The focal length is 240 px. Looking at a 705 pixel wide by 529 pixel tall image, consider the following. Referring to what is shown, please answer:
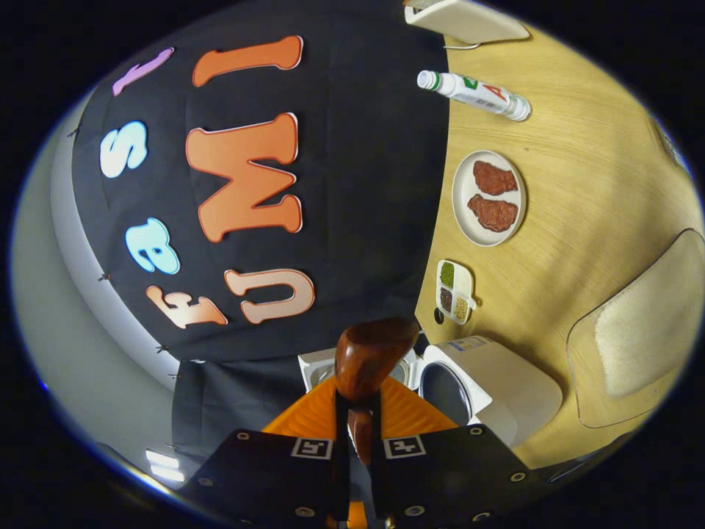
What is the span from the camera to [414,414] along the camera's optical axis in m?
0.09

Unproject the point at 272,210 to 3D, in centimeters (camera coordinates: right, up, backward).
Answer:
(-21.0, 16.1, -57.6)

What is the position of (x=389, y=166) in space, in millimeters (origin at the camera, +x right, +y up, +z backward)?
(96, 293, -564)

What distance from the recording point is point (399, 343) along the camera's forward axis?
84 mm

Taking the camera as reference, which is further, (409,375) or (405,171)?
(405,171)

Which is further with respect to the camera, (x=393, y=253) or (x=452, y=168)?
(x=393, y=253)

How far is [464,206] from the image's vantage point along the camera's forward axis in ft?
1.52

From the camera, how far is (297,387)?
93.3cm

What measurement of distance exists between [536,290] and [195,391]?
1.46m

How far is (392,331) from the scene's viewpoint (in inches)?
3.47

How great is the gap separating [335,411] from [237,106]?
65.1 centimetres

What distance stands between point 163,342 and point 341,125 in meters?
1.17

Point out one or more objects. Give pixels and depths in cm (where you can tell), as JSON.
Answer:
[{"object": "bottle", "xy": [475, 94]}, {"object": "small seasoning dish", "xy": [454, 292], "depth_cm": 56.2}, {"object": "wooden spoon", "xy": [369, 356], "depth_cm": 8.3}]

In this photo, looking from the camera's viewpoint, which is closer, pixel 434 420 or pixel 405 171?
pixel 434 420

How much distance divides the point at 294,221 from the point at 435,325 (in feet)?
1.89

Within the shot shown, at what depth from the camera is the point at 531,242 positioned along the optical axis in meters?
0.31

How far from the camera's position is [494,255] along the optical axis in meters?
0.41

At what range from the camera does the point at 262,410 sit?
0.90 m
